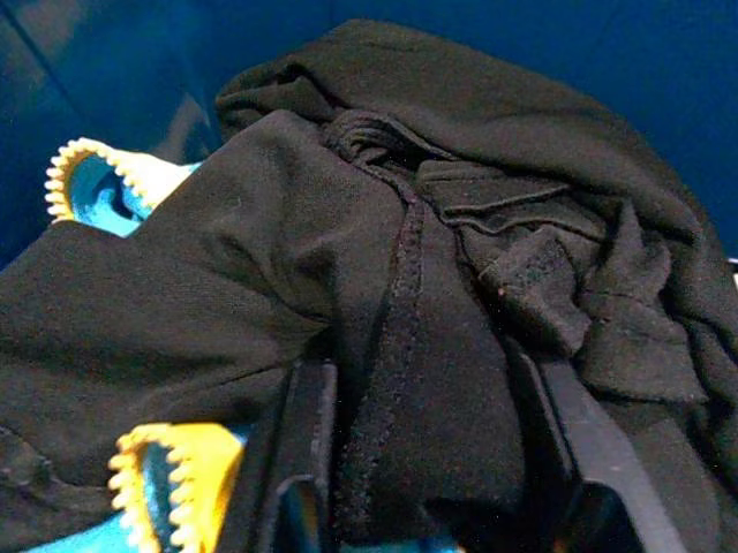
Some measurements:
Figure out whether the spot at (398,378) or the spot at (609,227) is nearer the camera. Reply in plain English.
Should be the spot at (398,378).
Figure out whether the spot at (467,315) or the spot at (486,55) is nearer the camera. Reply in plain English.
Should be the spot at (467,315).
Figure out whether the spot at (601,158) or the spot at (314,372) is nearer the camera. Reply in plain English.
Should be the spot at (314,372).
